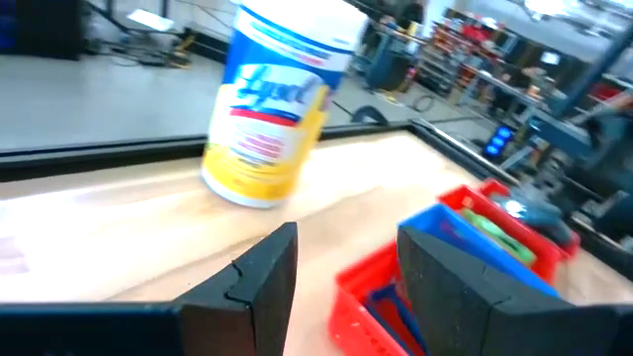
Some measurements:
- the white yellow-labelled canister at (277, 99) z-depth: 11.7 in
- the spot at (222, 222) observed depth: 13.1 in
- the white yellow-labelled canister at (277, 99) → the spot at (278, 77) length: 0.8 in
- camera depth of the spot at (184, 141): 16.2 in
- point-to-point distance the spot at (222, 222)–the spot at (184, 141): 5.6 in
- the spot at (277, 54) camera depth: 10.8 in
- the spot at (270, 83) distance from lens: 11.4 in
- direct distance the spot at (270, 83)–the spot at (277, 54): 1.0 in
